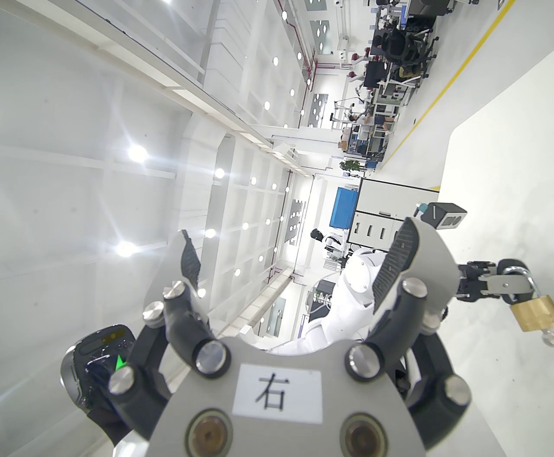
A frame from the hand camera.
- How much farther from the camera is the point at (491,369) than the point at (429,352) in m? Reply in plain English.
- Looks like 0.24 metres.
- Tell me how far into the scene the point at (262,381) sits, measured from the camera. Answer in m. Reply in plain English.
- I'd estimate 0.05 metres.
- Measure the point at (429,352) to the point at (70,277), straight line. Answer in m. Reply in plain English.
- Roughly 4.62 metres.
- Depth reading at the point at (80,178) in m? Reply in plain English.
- It's roughly 2.94 metres from the lens.
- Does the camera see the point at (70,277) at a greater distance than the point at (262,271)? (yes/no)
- no
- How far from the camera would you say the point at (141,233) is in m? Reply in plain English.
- The depth is 3.83 metres.
